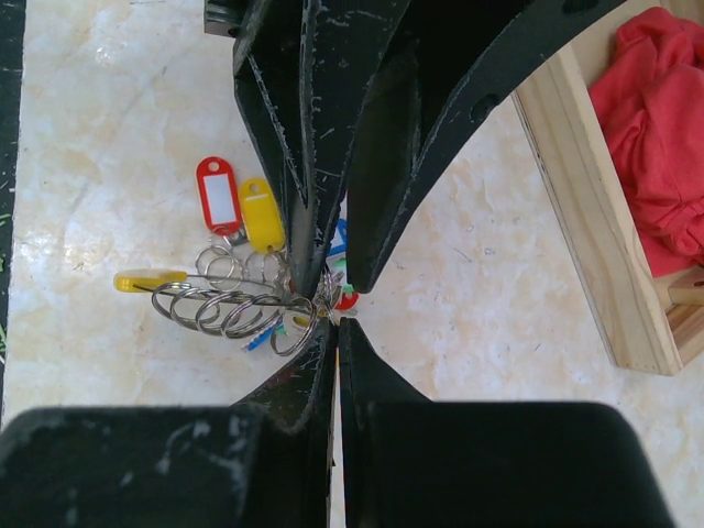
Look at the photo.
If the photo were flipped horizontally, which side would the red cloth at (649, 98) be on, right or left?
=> Left
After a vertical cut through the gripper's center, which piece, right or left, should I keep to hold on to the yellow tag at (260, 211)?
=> Left
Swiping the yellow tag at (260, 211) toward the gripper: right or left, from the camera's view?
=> Right
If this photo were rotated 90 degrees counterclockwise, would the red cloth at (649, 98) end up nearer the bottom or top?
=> Top
